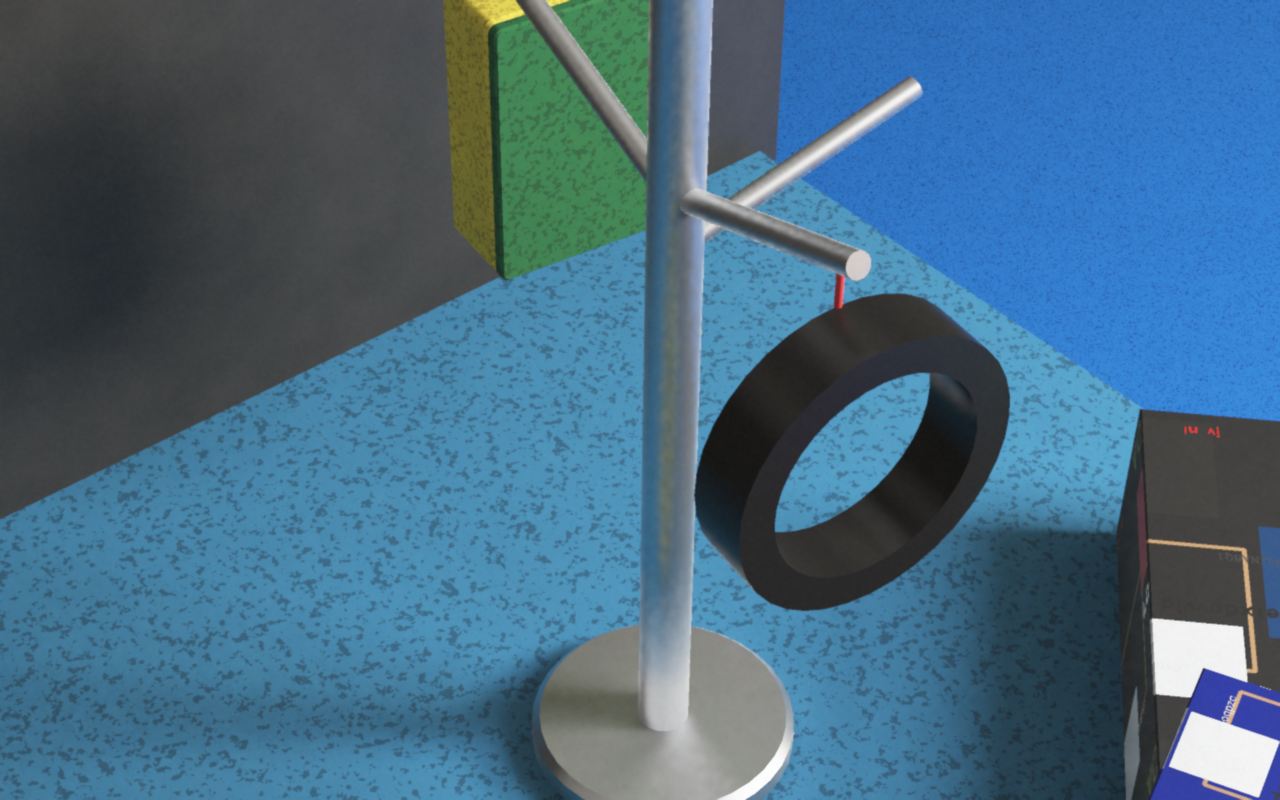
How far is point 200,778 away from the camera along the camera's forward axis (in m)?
0.94

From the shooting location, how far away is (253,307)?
1084mm

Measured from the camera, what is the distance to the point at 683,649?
0.92 m

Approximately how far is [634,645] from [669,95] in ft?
0.97

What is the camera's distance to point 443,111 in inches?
43.25

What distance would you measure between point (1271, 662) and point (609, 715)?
0.25 metres

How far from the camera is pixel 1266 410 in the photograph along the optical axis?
81.93 inches

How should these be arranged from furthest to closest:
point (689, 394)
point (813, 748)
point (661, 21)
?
point (813, 748) → point (689, 394) → point (661, 21)

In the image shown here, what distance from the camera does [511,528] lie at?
105.0 centimetres

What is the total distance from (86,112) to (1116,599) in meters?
0.46

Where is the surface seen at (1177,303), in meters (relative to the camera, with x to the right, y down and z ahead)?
(0.478, -0.086, 2.190)

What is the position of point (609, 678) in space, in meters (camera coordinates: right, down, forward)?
(-0.012, 0.109, 0.966)

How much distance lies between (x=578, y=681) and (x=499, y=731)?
0.04 m

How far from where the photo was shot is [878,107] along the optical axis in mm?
819

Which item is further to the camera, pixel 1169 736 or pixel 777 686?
pixel 777 686

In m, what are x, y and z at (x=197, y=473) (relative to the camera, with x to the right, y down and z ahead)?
(-0.193, 0.032, 1.074)

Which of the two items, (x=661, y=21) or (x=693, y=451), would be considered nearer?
(x=661, y=21)

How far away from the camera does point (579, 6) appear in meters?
0.87

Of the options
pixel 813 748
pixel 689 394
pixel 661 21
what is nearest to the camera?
pixel 661 21

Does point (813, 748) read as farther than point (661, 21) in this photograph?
Yes

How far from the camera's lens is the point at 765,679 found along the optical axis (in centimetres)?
96.7

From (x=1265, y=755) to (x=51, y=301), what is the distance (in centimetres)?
52.1

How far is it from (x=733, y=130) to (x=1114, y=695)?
0.39m
